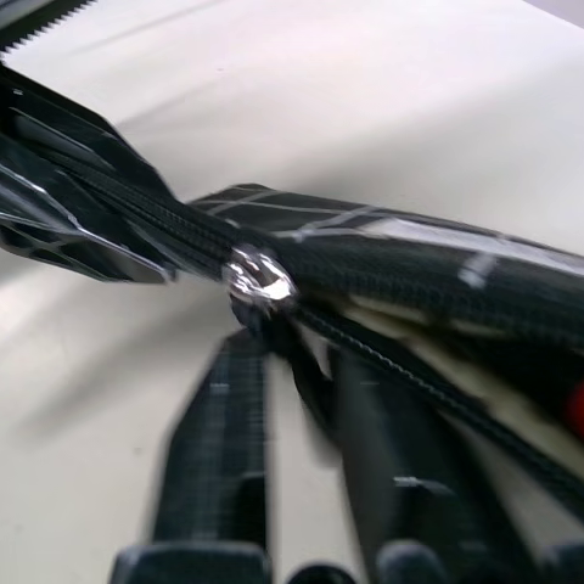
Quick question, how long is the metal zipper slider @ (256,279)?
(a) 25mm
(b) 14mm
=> (b) 14mm
